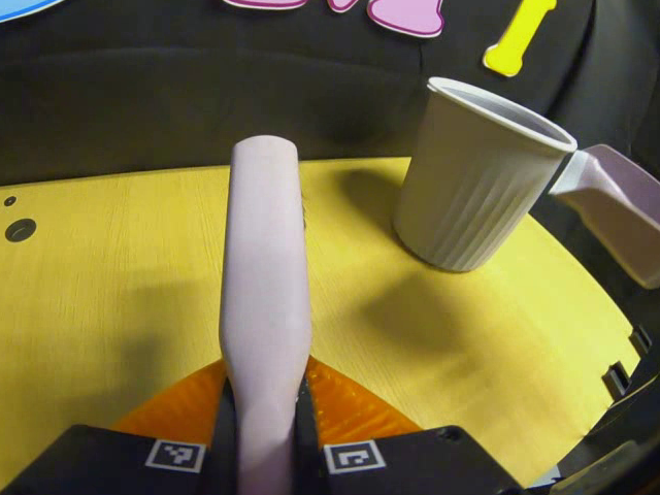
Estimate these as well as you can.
Input: Is the garbage bin at (484, 185) or is the broom at (264, 267) the farther one from the camera?
(a) the garbage bin
(b) the broom
Output: a
Input: At what distance from the camera does the spot at (200, 113) appear?
(a) 38.6cm
(b) 21.6cm
Output: a
Input: Estimate depth: the spot at (339, 141).
(a) 27.3cm
(b) 14.1cm
(c) 7.3cm
(d) 52.8cm
Output: d
Input: Which is nearest the camera out of the spot at (518, 91) and the spot at (448, 131)?
(a) the spot at (448, 131)
(b) the spot at (518, 91)
Output: a
Input: Can you tell how far the spot at (19, 238) is from the camera?
(a) 29.2cm
(b) 6.8cm
(c) 60.7cm
(d) 14.1cm
Output: a
Input: Please report the distance between the lens and the spot at (418, 202).
(a) 41.5cm
(b) 79.4cm
Output: a
Input: Distance of the spot at (330, 76) from the lens?
(a) 71.5cm
(b) 41.0cm
Output: b
